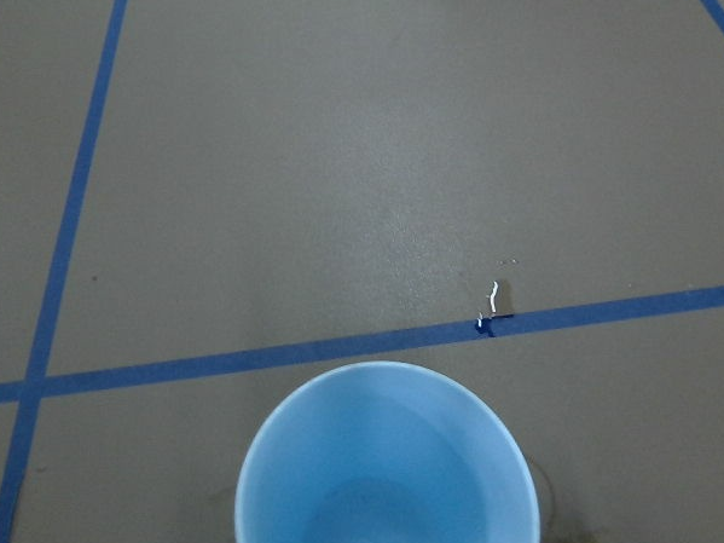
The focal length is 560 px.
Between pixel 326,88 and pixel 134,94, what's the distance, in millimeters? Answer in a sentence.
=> Pixel 134,94 lies at a distance from pixel 326,88 of about 122 millimeters.
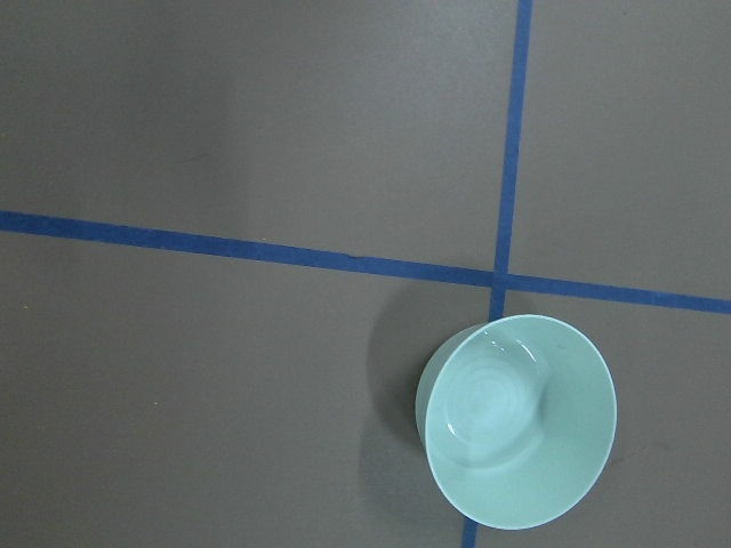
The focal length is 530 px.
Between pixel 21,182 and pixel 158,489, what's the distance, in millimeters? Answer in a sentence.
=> Pixel 158,489 lies at a distance from pixel 21,182 of about 176 millimeters.
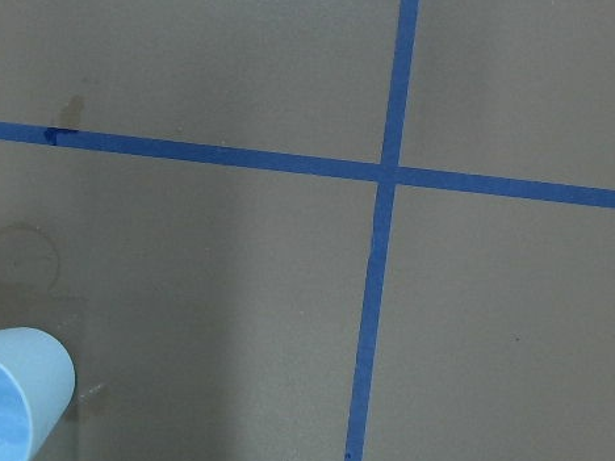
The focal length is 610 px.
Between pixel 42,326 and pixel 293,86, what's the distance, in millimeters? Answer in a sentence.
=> Pixel 293,86 lies at a distance from pixel 42,326 of about 196 millimeters.
